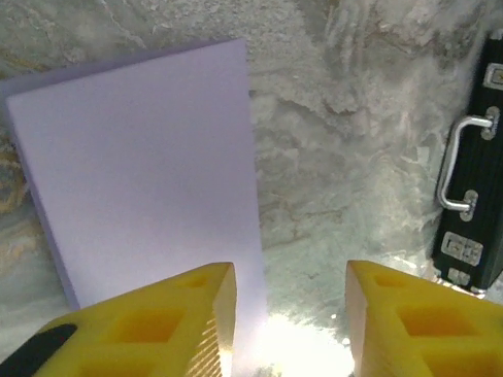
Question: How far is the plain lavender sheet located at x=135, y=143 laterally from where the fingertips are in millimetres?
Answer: Left: 61 mm.

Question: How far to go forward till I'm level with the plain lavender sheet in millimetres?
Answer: 73 mm.

